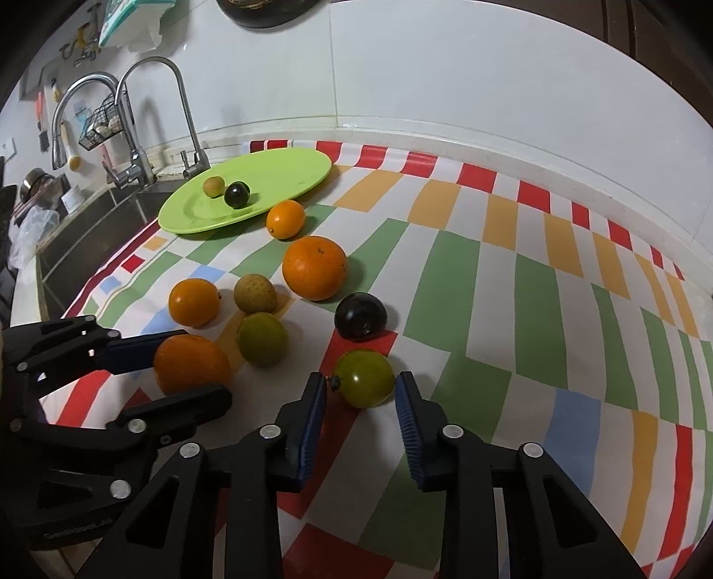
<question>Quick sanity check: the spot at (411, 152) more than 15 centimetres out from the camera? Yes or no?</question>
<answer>yes</answer>
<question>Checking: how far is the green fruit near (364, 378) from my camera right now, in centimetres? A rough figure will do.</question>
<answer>Estimated at 11 centimetres.</answer>
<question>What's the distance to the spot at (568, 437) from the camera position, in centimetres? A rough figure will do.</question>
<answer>Depth: 10 centimetres.</answer>
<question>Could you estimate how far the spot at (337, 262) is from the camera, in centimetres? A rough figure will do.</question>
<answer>Close to 16 centimetres.</answer>
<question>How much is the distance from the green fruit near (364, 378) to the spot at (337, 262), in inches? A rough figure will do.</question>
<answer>approx 3 inches</answer>
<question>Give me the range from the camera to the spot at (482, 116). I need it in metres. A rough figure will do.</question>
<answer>0.25 metres from the camera.</answer>
